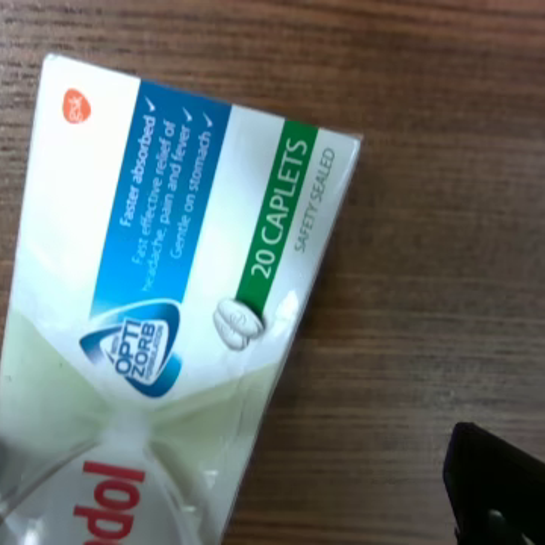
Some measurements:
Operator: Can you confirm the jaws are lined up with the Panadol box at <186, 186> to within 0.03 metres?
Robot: no
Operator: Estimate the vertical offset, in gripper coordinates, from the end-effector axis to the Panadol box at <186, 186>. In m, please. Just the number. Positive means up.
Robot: 0.050
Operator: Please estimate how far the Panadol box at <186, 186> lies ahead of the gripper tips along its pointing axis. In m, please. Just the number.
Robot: 0.005
